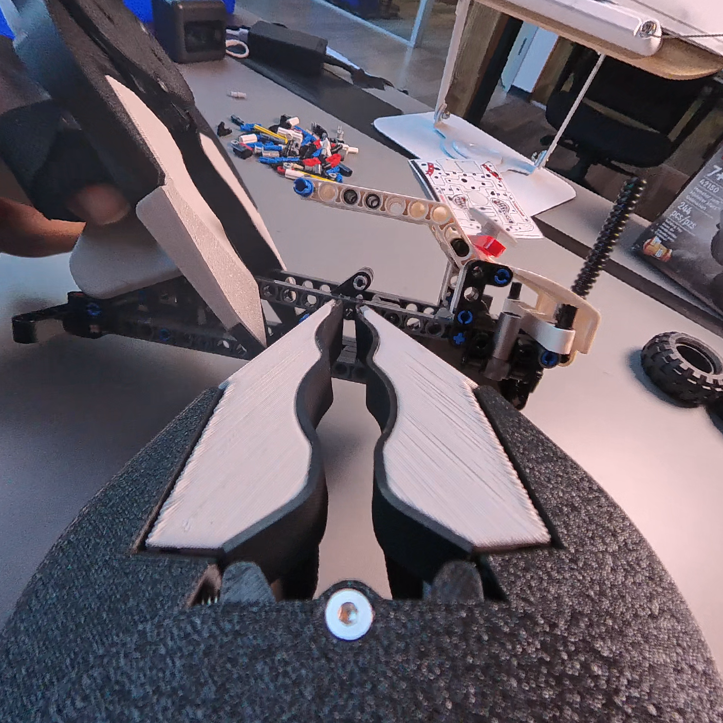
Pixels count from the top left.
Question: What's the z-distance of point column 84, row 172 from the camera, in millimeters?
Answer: 130

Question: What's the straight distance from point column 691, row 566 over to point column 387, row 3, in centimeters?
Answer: 551.1

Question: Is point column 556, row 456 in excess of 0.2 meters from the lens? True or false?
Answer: False.

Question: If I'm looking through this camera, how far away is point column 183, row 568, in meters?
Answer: 0.061

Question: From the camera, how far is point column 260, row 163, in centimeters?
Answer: 37.2

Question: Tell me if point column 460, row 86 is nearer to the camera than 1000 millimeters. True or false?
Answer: False.

